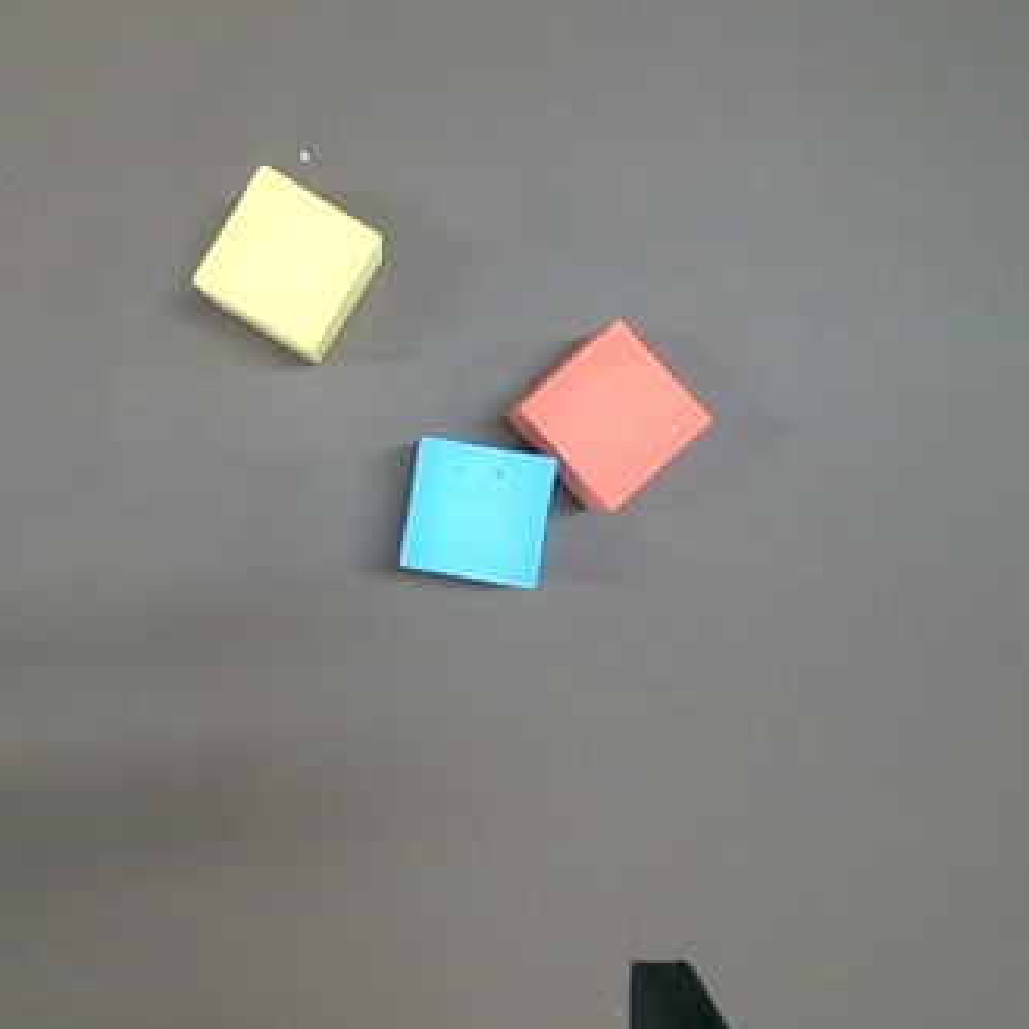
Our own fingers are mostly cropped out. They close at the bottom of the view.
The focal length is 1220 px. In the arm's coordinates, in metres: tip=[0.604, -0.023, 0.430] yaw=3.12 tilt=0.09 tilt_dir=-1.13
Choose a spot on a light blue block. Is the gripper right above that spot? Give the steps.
Light blue block: at (476, 523)
Spot straight below the gripper: (359, 633)
Error right in the image ≈ 0.054 m
Error up in the image ≈ 0.055 m
Image right, in the arm's axes = (cos(yaw), sin(yaw)) = (cos(3.12), sin(3.12)) = (-1.000, 0.022)
Image up, in the arm's axes = (-sin(yaw), cos(yaw)) = (-0.022, -1.000)
Move = error right × image right + error up × image up = 0.054 × (-1.000, 0.022) + 0.055 × (-0.022, -1.000) = (-0.055, -0.054) m
New position = tip + move = (0.604, -0.023) + (-0.055, -0.054) = (0.549, -0.077) m
Length of the move = √((-0.055)² + (-0.054)²) = 0.077 m
Lined up (within 0.02 m)? 0.077 ≥ 0.02, so no
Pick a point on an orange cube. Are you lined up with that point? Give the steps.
Orange cube: at (608, 414)
Spot straight below the gripper: (359, 633)
Error right in the image ≈ 0.111 m
Error up in the image ≈ 0.102 m
Image right, in the arm's axes = (cos(yaw), sin(yaw)) = (cos(3.12), sin(3.12)) = (-1.000, 0.022)
Image up, in the arm's axes = (-sin(yaw), cos(yaw)) = (-0.022, -1.000)
Move = error right × image right + error up × image up = 0.111 × (-1.000, 0.022) + 0.102 × (-0.022, -1.000) = (-0.113, -0.100) m
New position = tip + move = (0.604, -0.023) + (-0.113, -0.100) = (0.491, -0.123) m
Length of the move = √((-0.113)² + (-0.100)²) = 0.151 m
Lined up (within 0.02 m)? 0.151 ≥ 0.02, so no
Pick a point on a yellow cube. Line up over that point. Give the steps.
Yellow cube: at (289, 267)
Spot straight below the gripper: (359, 633)
Error right in the image ≈ -0.028 m
Error up in the image ≈ 0.167 m
Image right, in the arm's axes = (cos(yaw), sin(yaw)) = (cos(3.12), sin(3.12)) = (-1.000, 0.022)
Image up, in the arm's axes = (-sin(yaw), cos(yaw)) = (-0.022, -1.000)
Move = error right × image right + error up × image up = -0.028 × (-1.000, 0.022) + 0.167 × (-0.022, -1.000) = (0.024, -0.168) m
New position = tip + move = (0.604, -0.023) + (0.024, -0.168) = (0.628, -0.191) m
Length of the move = √(0.024² + (-0.168)²) = 0.170 m
Lined up already (within 0.02 m)? 0.170 ≥ 0.02, so no
